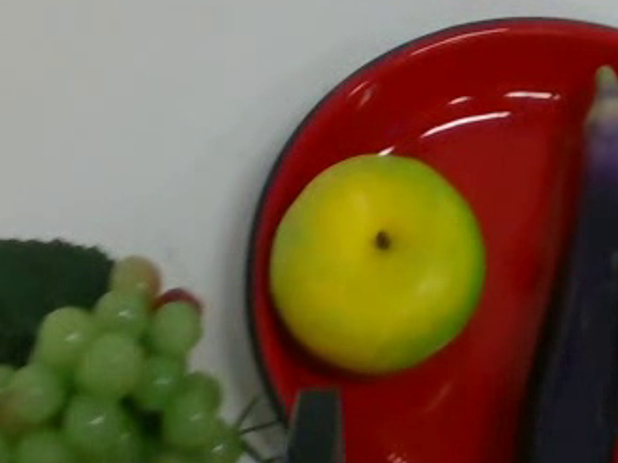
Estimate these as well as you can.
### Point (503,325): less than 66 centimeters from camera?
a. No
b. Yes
b

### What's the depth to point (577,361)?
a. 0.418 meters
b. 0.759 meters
a

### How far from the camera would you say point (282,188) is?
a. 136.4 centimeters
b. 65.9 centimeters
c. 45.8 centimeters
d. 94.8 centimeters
c

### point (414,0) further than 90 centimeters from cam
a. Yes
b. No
b

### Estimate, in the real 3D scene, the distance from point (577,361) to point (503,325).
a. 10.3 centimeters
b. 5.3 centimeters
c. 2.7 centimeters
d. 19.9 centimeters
b

